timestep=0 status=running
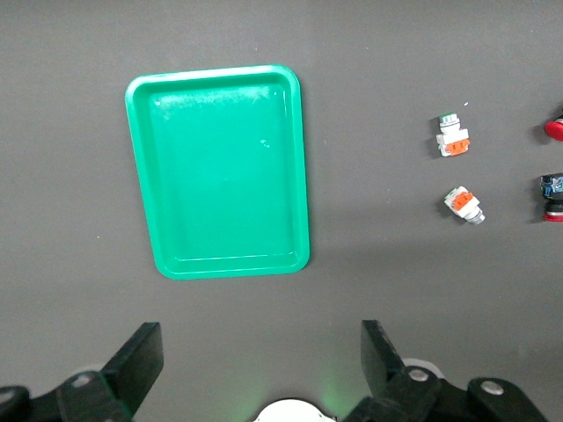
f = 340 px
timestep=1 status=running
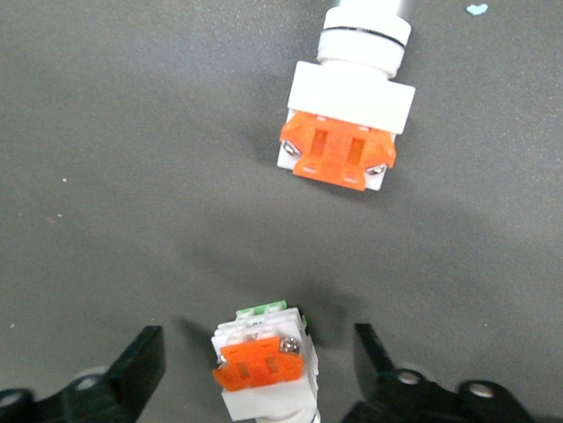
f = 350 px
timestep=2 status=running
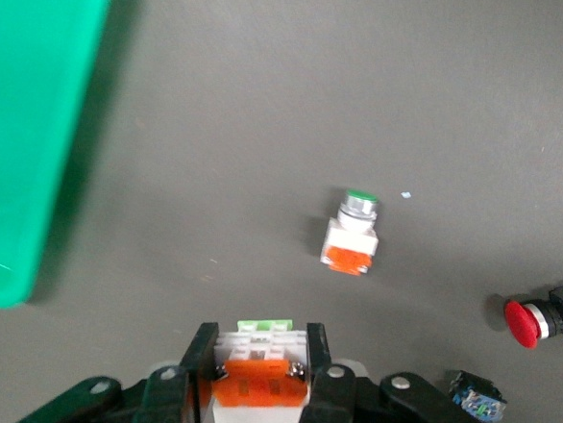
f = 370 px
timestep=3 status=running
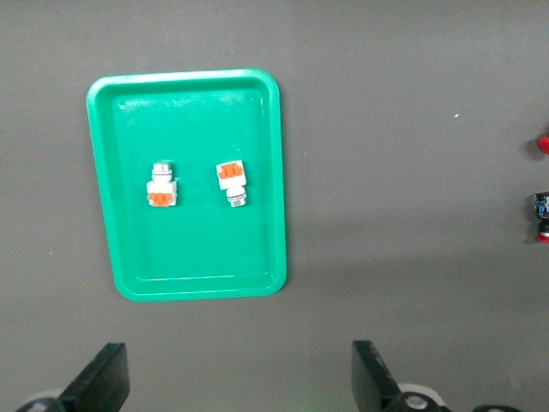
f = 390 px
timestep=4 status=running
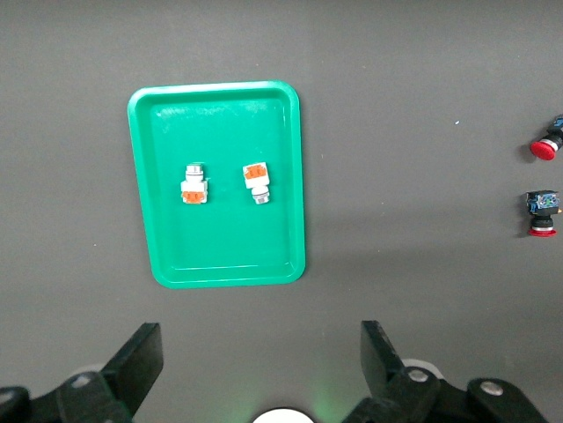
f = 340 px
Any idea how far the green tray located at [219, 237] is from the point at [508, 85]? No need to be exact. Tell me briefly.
Straight line: 0.54 m.
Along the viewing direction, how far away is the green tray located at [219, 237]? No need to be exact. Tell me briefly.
Close to 0.60 m.
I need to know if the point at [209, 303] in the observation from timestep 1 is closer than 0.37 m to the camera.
Yes
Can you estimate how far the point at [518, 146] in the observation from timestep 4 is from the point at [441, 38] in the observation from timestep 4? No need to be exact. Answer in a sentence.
I'd say 0.22 m.
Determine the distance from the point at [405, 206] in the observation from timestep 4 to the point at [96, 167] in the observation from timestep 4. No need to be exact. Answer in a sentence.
The distance is about 0.53 m.
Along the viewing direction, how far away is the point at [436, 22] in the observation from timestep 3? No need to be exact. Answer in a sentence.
It's about 0.54 m away.
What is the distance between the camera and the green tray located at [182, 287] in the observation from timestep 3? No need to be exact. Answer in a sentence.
The camera is 0.59 m from the green tray located at [182, 287] in the observation from timestep 3.
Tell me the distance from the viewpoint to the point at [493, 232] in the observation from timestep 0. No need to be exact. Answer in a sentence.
That's 0.59 m.
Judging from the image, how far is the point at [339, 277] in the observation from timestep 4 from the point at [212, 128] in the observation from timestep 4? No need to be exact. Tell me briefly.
Approximately 0.34 m.
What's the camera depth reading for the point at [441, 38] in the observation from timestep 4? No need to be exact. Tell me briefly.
Depth: 0.52 m.
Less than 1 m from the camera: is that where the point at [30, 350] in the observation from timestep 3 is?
Yes
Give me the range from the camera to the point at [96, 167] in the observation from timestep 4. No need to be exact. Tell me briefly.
Close to 0.57 m.
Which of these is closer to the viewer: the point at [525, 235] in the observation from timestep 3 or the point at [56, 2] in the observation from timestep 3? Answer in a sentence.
The point at [56, 2] in the observation from timestep 3 is closest.
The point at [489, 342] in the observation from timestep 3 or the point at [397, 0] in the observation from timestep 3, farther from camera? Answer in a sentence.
The point at [489, 342] in the observation from timestep 3 lies farther out.
